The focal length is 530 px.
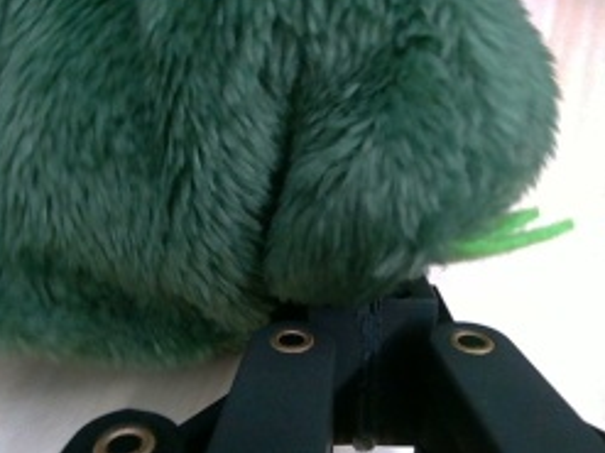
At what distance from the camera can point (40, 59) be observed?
7.7 centimetres

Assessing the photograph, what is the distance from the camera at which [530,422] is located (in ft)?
0.187

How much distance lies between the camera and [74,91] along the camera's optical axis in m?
0.084

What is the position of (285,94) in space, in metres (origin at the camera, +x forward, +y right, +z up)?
(0.068, -0.002, 0.017)

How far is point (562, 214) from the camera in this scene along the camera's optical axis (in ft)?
0.444

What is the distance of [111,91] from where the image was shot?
8.4 cm

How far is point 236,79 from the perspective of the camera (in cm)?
6.7

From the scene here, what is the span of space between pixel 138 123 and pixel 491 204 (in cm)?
5.4

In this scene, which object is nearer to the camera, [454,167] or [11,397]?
[454,167]

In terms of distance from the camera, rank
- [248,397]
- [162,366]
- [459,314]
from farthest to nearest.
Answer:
[459,314] → [162,366] → [248,397]

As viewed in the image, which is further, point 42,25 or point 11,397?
point 11,397

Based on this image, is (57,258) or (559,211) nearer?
(57,258)

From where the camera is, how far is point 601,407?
11.2cm

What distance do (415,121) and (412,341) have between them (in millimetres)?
33

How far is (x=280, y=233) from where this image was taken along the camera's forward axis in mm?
72

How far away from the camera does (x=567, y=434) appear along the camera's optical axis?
55mm

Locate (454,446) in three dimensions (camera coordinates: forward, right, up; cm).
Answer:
(6.9, 2.0, -2.9)

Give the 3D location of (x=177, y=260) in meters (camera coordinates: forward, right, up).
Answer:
(0.084, -0.020, -0.005)

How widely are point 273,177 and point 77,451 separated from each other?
0.040 metres

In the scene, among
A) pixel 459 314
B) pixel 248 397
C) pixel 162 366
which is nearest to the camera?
pixel 248 397

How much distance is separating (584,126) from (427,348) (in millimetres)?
110

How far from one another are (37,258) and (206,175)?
27 mm

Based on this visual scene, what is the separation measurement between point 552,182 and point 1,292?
0.421 ft
